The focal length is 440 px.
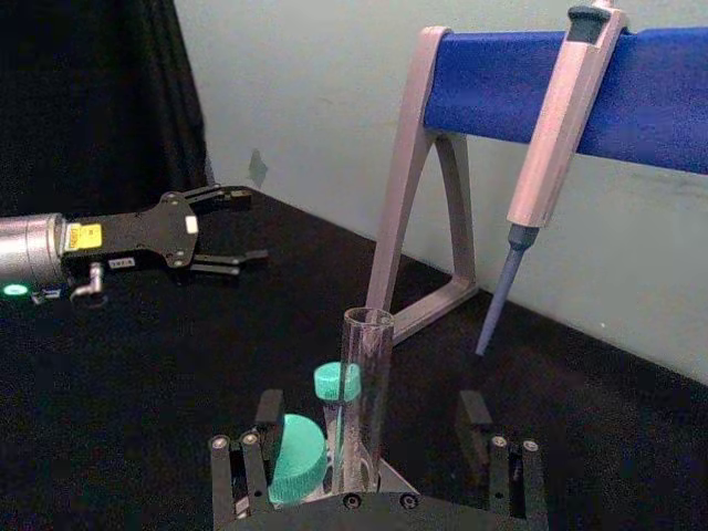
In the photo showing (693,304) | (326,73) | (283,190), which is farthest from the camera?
(283,190)

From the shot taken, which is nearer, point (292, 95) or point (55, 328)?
point (55, 328)

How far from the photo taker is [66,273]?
0.32 m

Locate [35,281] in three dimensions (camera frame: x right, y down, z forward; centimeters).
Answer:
(-23.0, 1.1, 31.4)

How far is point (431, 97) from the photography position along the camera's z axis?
1.088 feet

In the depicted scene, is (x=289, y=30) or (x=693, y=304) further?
(x=289, y=30)

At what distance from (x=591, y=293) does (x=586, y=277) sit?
1.7cm

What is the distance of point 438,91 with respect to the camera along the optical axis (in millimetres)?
327

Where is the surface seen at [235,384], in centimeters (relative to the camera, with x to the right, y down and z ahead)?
(-10.2, 10.4, 38.2)

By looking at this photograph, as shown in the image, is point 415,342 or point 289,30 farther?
point 289,30

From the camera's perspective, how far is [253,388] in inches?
14.80

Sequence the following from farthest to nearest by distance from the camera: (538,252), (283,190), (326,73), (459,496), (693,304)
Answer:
(283,190)
(326,73)
(538,252)
(693,304)
(459,496)

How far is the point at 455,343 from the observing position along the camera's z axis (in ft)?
1.39

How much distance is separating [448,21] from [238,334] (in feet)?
1.24

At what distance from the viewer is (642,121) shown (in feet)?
0.76

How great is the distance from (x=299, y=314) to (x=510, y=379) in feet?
0.73

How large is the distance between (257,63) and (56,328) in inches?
18.92

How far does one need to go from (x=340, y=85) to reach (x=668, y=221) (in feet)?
1.33

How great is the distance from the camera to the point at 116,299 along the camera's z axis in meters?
0.51

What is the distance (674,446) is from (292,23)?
626mm

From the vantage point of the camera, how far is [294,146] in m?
0.70

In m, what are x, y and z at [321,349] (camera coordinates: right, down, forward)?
(-0.029, 0.081, 0.422)

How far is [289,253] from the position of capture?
60.2 centimetres
